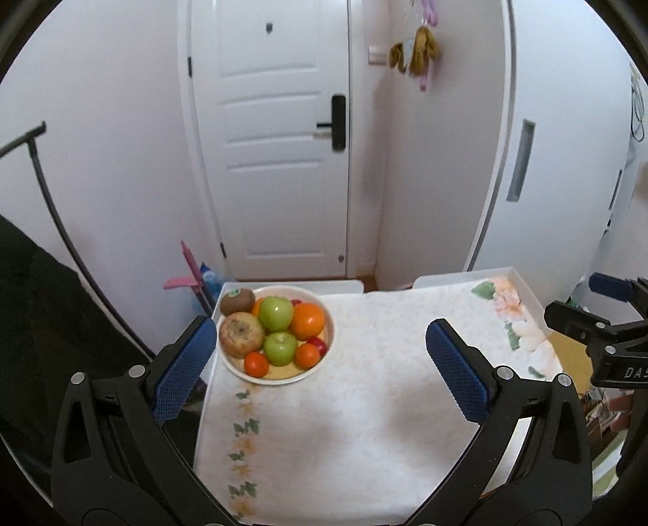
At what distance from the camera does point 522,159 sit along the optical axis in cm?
39.3

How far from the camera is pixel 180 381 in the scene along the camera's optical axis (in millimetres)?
71

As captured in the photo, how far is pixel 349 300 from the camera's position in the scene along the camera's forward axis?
18.37 inches

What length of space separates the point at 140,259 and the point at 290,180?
0.802 m

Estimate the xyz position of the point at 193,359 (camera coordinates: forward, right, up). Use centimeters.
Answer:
(8.4, -5.2, -4.5)

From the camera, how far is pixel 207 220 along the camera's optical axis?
1.305 m

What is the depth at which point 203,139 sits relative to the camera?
105.9cm

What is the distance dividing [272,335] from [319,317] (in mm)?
79

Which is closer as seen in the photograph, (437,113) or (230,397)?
(230,397)

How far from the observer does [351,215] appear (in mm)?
1351

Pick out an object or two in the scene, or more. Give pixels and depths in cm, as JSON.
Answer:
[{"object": "kiwi", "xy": [237, 302], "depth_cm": 37.7}, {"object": "brownish wrinkled apple", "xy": [242, 335], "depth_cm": 33.2}, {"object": "table", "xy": [365, 405], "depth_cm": 29.8}, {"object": "white bowl", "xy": [329, 348], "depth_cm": 35.1}, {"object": "white door", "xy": [280, 162], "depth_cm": 116.7}]

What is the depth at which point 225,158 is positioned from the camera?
44.50 inches

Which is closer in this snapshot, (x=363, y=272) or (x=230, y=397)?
(x=230, y=397)

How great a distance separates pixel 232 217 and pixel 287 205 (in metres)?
0.320

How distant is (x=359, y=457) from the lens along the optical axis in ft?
0.762

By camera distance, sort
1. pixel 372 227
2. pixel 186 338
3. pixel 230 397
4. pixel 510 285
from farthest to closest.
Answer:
pixel 372 227 > pixel 510 285 > pixel 230 397 > pixel 186 338

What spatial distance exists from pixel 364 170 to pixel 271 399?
1.123 meters

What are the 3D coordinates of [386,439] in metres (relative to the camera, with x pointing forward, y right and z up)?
(0.251, 0.086, -0.256)
